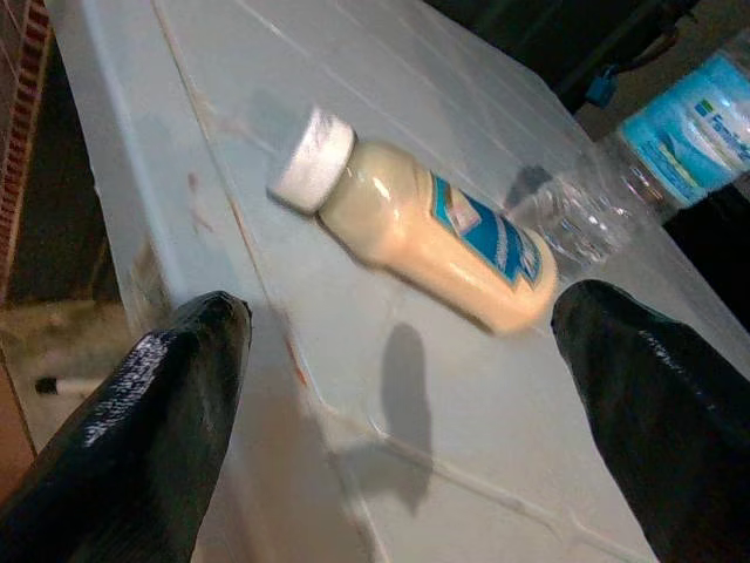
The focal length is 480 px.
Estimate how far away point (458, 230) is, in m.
0.196
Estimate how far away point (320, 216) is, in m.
0.200
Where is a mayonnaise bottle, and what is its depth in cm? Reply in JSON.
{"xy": [422, 232], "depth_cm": 18.7}
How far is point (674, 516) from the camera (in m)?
0.068
